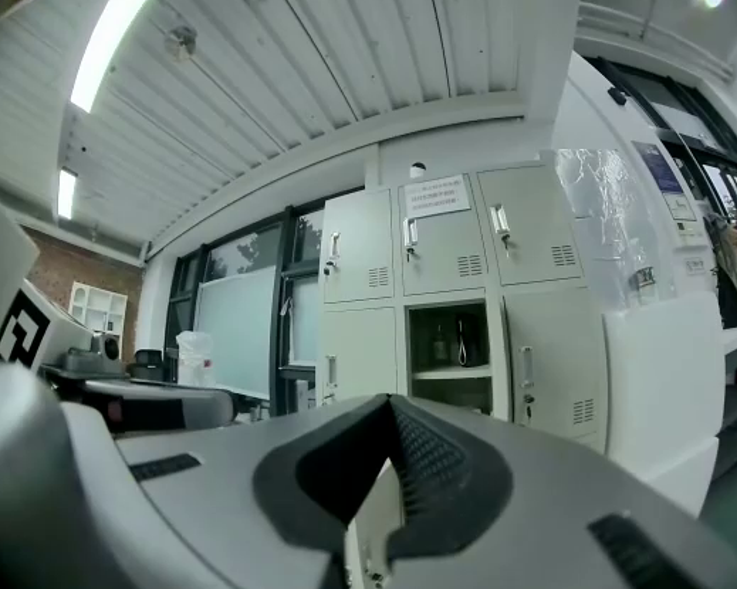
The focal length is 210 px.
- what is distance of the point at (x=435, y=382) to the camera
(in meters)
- The camera is 0.913 meters from the point at (x=435, y=382).
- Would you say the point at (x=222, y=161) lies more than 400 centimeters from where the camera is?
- No
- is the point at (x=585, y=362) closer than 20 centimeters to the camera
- No
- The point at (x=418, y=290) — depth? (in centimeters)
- Somewhere near 63.8 centimeters.
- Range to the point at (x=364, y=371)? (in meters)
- Its depth is about 0.653 meters.
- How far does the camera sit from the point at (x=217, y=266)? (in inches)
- The point at (x=217, y=266) sits about 100.0 inches away.
